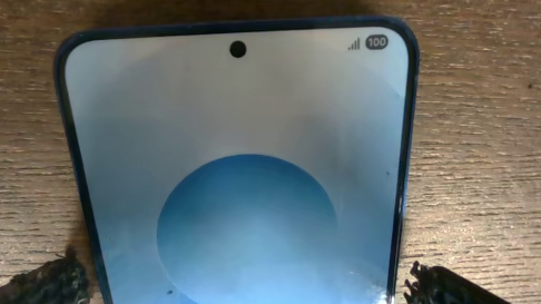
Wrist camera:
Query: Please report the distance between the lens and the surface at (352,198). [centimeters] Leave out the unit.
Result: 8.6
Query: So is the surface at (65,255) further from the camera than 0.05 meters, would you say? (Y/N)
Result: Y
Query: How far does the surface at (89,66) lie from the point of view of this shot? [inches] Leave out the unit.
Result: 2.8
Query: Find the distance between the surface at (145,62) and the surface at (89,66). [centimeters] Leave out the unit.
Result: 1.1
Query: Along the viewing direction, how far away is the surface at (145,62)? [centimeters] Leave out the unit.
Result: 7.2
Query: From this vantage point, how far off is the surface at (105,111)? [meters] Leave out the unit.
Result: 0.075
